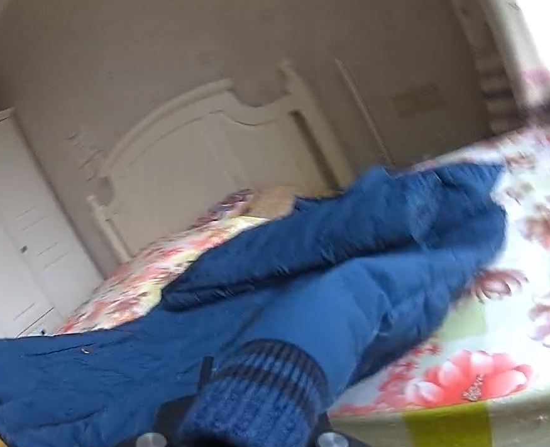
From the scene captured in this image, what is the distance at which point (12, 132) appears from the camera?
90.04 inches

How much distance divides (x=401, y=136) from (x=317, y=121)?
0.325 meters

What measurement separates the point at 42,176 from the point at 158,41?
143.7cm

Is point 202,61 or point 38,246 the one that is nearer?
point 202,61

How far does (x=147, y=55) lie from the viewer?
1687 mm

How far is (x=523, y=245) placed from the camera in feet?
1.011

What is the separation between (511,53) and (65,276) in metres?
2.629

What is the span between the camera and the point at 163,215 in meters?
2.010

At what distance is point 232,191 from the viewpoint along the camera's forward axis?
176.7 centimetres

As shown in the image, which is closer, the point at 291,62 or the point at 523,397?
the point at 523,397

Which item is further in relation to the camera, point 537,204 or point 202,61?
point 202,61

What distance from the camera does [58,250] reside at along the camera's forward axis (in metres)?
2.348

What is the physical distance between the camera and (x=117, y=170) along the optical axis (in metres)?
2.012

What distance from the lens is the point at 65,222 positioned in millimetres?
2454

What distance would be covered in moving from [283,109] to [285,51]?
0.236 metres

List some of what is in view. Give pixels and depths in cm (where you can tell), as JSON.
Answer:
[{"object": "blue jacket", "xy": [327, 300]}, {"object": "white headboard", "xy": [220, 143], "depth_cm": 169.1}]

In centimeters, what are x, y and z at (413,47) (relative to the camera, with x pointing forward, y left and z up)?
(123.8, -50.0, 64.2)

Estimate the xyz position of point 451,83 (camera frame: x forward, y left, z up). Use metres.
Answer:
(1.235, -0.632, 0.514)
